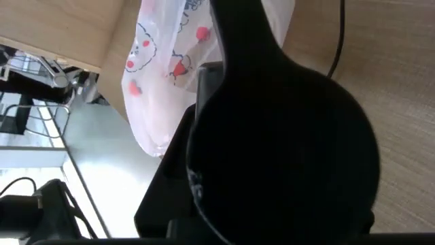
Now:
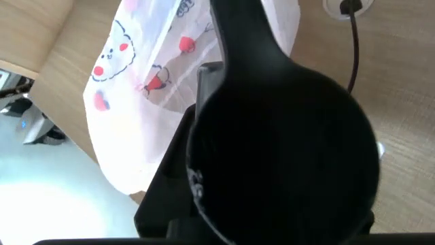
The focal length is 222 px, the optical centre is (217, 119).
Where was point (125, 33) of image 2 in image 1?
[146, 32]
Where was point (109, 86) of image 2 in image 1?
[140, 75]
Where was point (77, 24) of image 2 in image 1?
[125, 24]
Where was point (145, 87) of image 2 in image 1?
[171, 73]
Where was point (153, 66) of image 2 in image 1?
[174, 56]
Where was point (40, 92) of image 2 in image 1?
[103, 84]
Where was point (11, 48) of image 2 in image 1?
[82, 51]
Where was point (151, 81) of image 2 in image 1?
[175, 68]
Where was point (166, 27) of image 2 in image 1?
[177, 24]
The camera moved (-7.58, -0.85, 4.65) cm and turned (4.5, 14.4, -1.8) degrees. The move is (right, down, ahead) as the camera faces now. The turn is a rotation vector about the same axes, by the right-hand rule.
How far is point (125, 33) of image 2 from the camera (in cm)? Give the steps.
Same point in image 1: (146, 32)
Lens distortion: small
Corrected for the turn = (146, 32) rotated by (-4.5, -14.4, 1.8) degrees = (84, 39)
Disparity in x = 84 − 125 = -41 px
Pixels from centre = 84 − 217 = -133 px
Depth = (focal length × move right − pixels from centre × move ahead) ÷ disparity = (222 × (-7.58) − (-133) × 4.65) ÷ (-41) = (-1682.76 − (-618.45)) ÷ (-41) = -1064.31 ÷ (-41) = 26.0 cm
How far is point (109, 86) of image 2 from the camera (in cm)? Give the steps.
Same point in image 1: (140, 75)
Lens distortion: small
Corrected for the turn = (140, 75) rotated by (-4.5, -14.4, 1.8) degrees = (73, 85)
Disparity in x = 73 − 109 = -36 px
Pixels from centre = 73 − 217 = -144 px
Depth = (focal length × move right − pixels from centre × move ahead) ÷ disparity = (222 × (-7.58) − (-144) × 4.65) ÷ (-36) = (-1682.76 − (-669.6)) ÷ (-36) = -1013.16 ÷ (-36) = 28.1 cm
